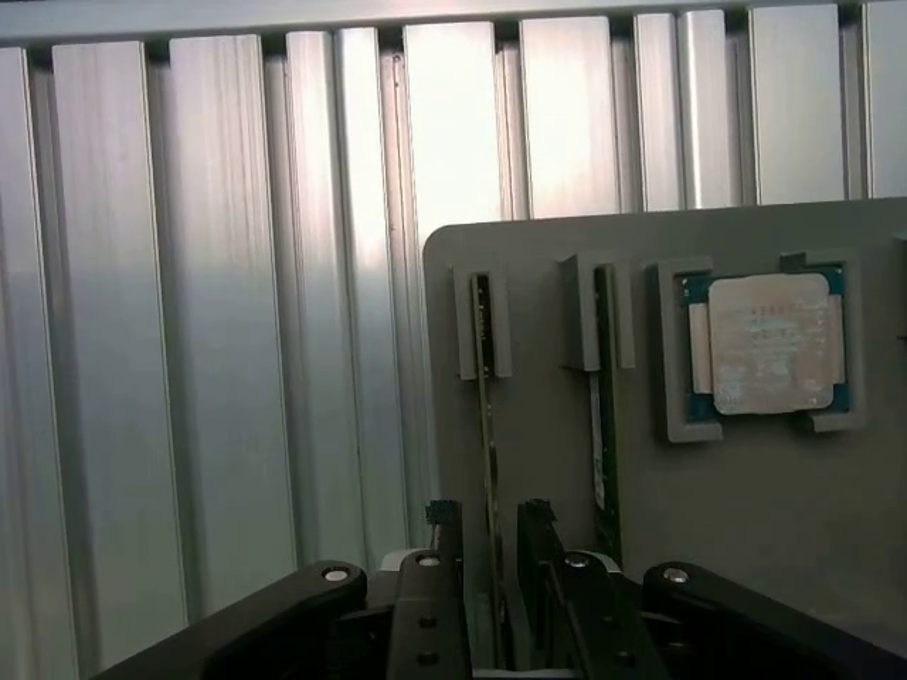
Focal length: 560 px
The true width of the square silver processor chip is 41 millimetres.
